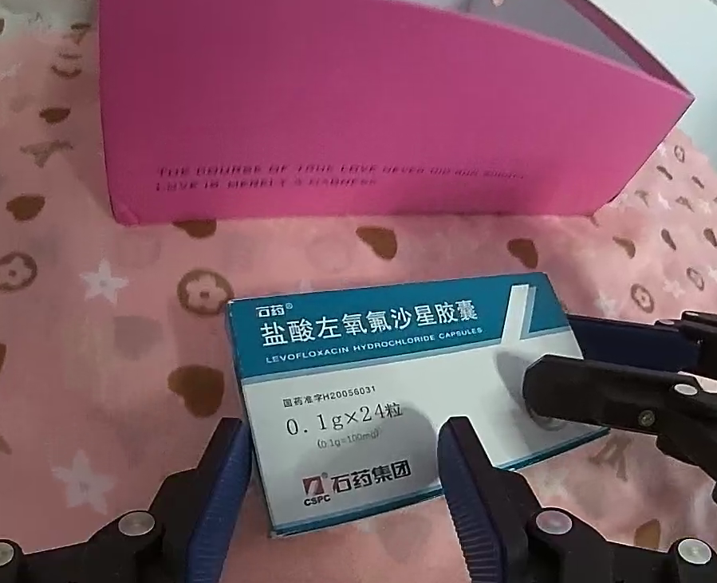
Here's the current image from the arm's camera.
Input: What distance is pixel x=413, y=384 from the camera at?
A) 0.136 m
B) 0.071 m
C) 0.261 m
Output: A
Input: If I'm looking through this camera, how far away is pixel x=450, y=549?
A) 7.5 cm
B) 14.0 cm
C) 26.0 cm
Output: B
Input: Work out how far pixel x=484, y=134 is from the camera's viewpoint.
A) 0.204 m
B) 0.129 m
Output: A
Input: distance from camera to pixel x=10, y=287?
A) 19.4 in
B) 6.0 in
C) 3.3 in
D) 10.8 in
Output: B
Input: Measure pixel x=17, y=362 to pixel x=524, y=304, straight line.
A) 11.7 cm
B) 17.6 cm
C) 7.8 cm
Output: B
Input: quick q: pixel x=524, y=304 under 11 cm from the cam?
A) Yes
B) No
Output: B
